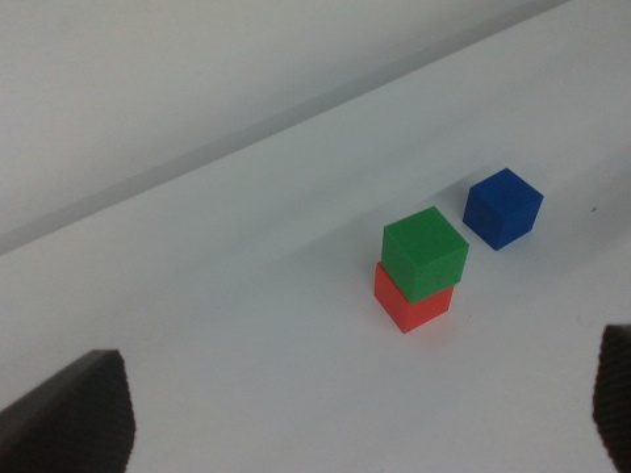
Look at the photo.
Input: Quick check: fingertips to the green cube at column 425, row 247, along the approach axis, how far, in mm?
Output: 323 millimeters.
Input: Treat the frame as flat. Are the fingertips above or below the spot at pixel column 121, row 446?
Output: Above.
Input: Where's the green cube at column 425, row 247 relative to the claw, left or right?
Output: Right.
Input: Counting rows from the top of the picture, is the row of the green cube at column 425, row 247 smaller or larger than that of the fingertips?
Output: Smaller.
